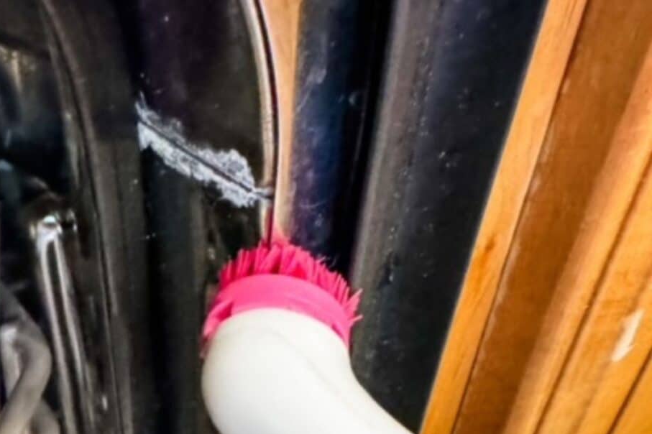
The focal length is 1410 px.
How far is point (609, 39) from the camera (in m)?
0.299
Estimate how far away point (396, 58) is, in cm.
29.6
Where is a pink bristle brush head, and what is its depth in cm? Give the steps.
Position in the image: (283, 287)
Opposite edges: (220, 282), (359, 295)
Size in pixels = sqrt((359 - 220)**2 + (295 - 282)**2) = 140 px
True size ~ 3.2 cm
Depth = focal length * true size / size in pixels = 1410 * 3.2 / 140 = 32.2 cm
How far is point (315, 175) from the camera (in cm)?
31.8
